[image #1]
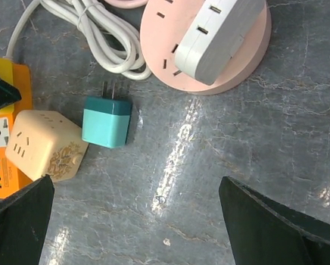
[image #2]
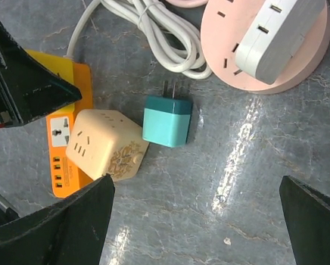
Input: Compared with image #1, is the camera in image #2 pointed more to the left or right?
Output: left
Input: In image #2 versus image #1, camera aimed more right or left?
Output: left
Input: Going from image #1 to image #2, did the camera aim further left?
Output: yes
